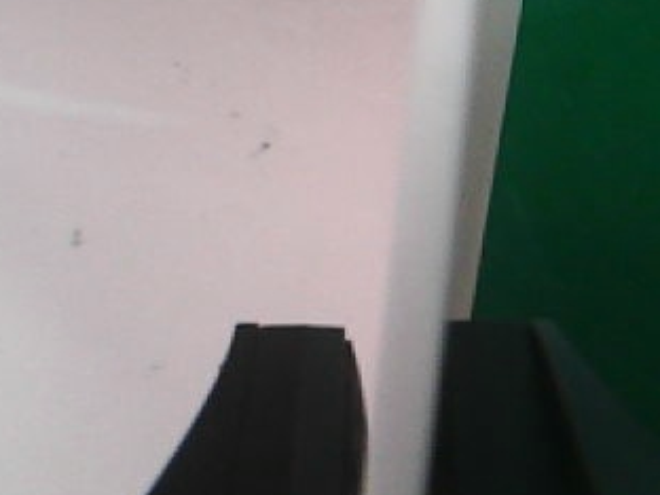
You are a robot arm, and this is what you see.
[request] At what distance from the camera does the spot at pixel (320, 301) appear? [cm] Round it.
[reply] 20 centimeters
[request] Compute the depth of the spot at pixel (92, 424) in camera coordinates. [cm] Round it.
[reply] 20 centimeters
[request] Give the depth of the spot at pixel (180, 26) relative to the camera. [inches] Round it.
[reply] 8 inches
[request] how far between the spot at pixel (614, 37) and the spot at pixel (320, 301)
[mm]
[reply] 289 millimeters
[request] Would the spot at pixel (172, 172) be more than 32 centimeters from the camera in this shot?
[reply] No
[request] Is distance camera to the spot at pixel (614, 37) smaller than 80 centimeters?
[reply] Yes
